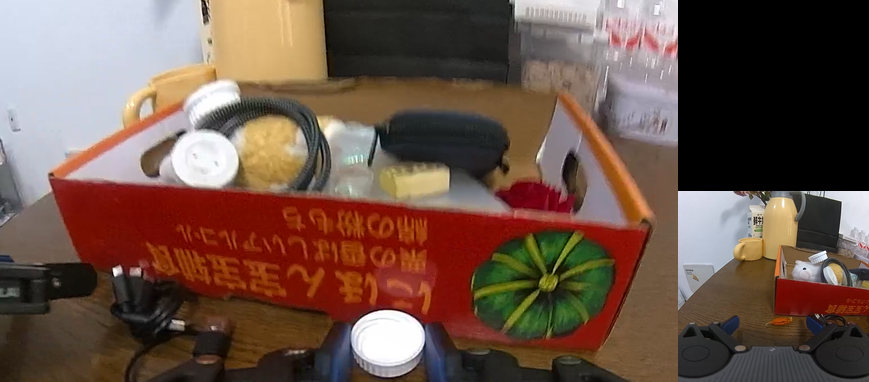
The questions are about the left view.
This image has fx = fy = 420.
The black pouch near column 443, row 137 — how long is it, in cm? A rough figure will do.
7 cm.
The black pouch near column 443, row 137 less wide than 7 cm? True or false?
True.
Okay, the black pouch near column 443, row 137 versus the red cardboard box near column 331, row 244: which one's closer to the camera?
The red cardboard box.
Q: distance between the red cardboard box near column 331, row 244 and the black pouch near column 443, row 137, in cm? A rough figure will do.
8 cm.
